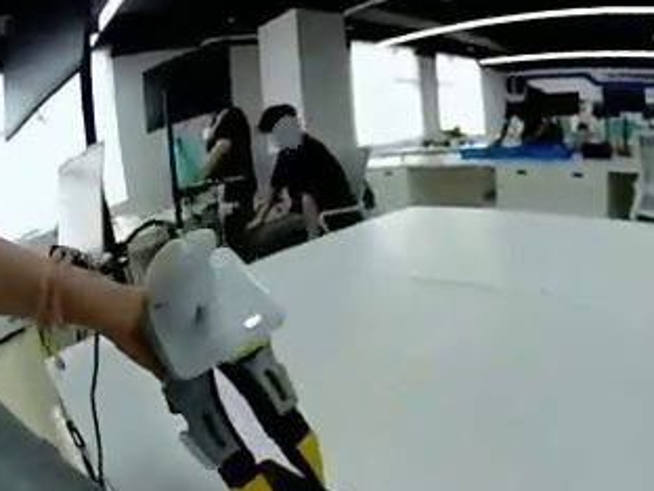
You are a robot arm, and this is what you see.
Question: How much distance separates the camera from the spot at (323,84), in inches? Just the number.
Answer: 157.1

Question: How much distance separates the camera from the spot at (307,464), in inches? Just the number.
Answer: 11.9

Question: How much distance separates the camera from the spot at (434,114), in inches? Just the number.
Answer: 196.9

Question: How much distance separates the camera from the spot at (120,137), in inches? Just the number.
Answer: 146.6

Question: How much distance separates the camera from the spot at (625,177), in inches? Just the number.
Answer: 92.4

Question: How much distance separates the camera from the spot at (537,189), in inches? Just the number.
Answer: 102.9

